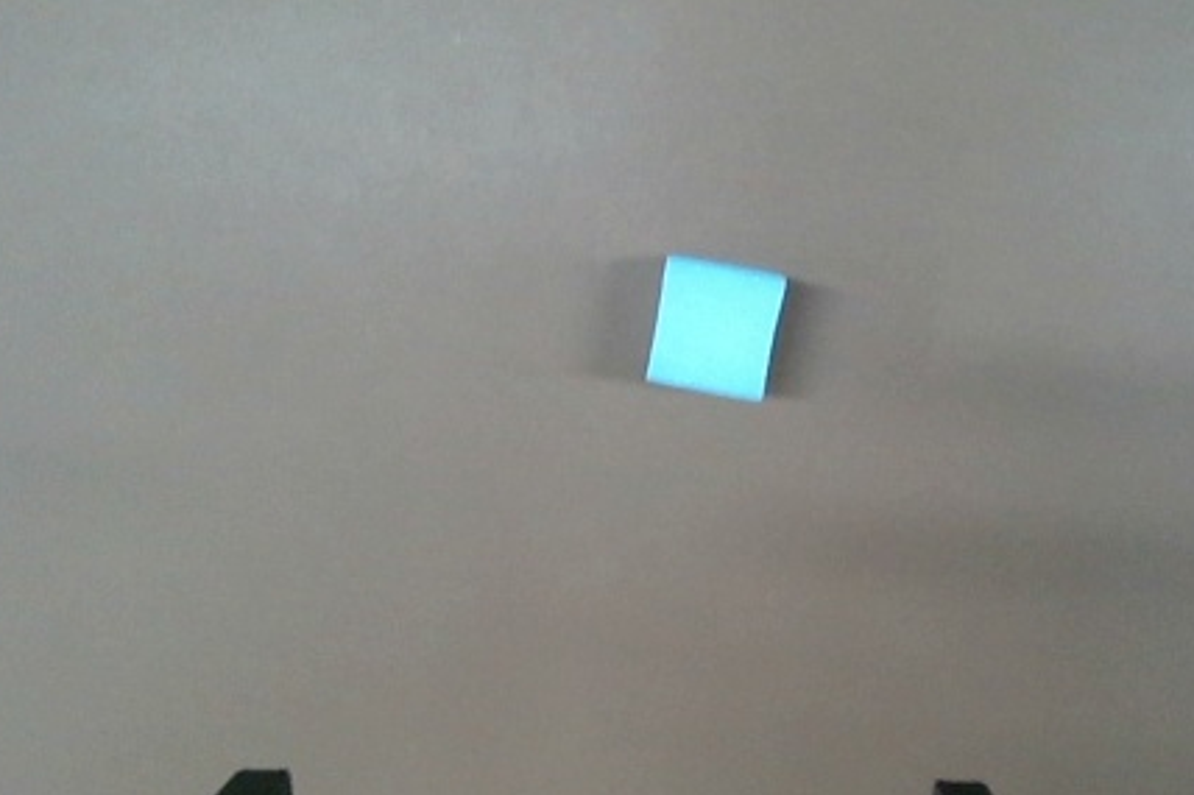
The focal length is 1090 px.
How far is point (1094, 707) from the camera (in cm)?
60.8
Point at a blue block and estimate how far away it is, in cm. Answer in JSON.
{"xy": [718, 308], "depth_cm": 52.3}
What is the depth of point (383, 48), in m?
0.569
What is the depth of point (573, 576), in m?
0.611
